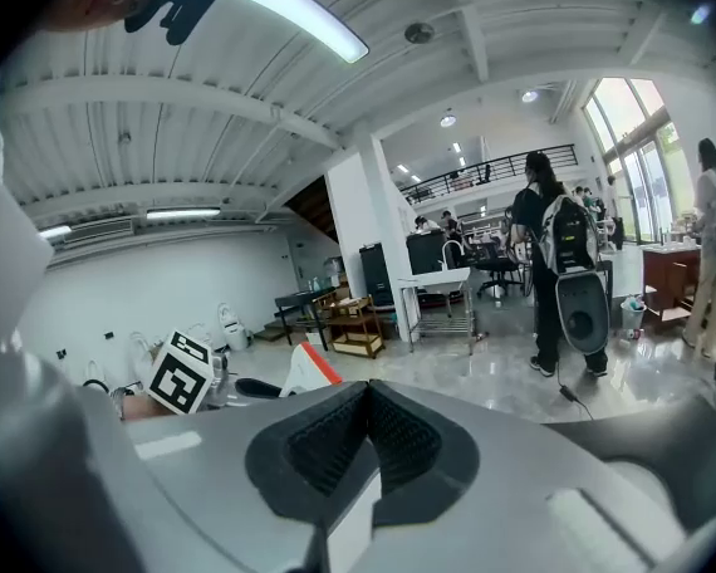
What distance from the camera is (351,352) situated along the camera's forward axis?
2.333m

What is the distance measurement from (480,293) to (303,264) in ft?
14.588

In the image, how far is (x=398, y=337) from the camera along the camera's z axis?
248.4 cm

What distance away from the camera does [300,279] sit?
5384mm

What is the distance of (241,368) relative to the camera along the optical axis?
2.638m

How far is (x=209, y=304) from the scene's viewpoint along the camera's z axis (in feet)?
11.790

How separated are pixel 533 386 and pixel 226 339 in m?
4.898

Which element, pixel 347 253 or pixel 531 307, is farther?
pixel 347 253

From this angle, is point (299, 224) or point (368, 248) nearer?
point (368, 248)

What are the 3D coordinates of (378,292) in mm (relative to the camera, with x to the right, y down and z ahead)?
(313, 85, 2863)

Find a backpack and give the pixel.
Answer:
[572,239]

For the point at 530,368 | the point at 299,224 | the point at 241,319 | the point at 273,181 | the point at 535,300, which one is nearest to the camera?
the point at 530,368

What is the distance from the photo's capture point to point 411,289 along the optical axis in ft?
7.474

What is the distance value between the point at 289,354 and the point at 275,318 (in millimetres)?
2269

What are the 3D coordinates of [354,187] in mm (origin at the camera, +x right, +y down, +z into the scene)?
(-64, -1710, 3100)

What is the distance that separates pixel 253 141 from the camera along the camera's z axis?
6.223ft

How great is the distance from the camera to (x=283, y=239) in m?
5.144

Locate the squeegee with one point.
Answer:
[312, 367]

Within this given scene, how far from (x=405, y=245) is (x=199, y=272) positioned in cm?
422.1
